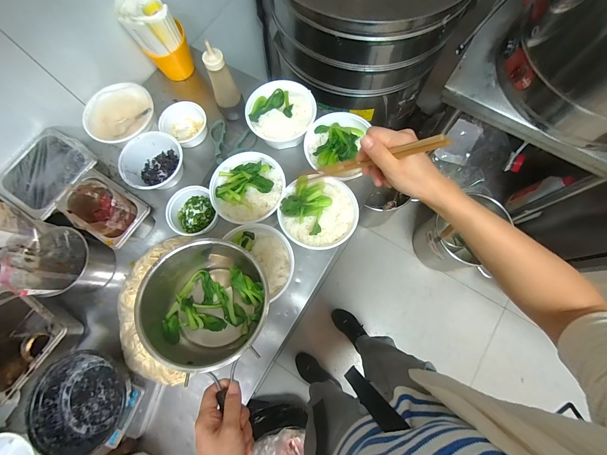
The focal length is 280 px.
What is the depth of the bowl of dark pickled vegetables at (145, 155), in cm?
68.1
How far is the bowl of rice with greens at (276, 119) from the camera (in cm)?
68.0
